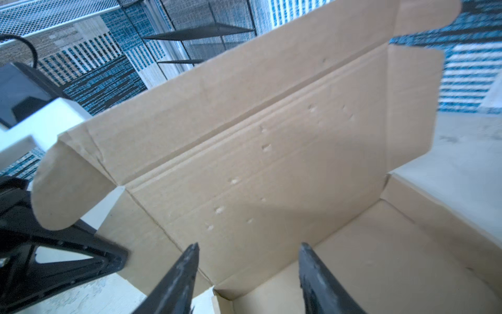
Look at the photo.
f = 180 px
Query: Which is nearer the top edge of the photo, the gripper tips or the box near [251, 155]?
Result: The box near [251, 155] is nearer the top of the photo than the gripper tips.
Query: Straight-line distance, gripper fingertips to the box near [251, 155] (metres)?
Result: Close to 0.076 m.
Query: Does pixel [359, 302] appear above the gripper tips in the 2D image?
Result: No.
